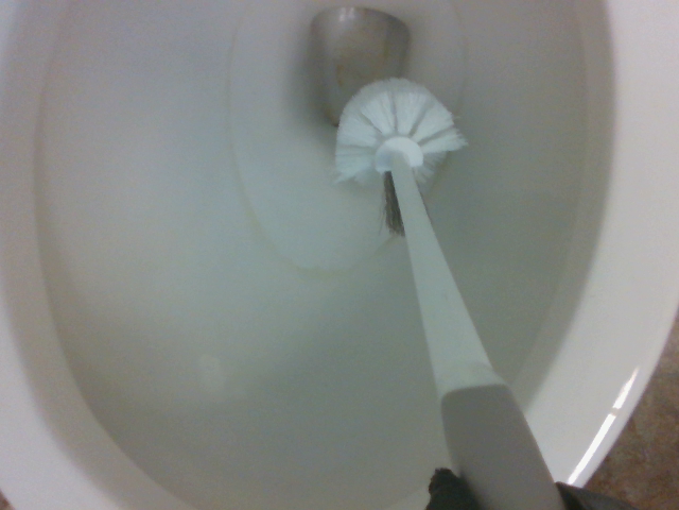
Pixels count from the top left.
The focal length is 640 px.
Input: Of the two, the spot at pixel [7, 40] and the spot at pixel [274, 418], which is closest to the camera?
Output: The spot at pixel [7, 40].
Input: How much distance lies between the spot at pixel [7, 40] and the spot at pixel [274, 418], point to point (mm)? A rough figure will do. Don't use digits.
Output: Two hundred thirty-seven millimetres.
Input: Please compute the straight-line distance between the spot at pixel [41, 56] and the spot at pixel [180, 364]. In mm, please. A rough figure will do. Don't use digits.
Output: One hundred eighty millimetres.
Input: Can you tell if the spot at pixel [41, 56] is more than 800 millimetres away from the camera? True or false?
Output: False.
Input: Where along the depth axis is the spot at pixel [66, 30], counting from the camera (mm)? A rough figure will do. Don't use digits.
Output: Three hundred twenty-two millimetres.
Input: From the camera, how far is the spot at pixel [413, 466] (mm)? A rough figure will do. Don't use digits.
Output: Three hundred thirty millimetres.
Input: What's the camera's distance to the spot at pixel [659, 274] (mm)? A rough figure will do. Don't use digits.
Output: Two hundred sixty-six millimetres.
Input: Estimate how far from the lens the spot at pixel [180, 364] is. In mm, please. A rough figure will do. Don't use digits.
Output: Three hundred seventy-seven millimetres.
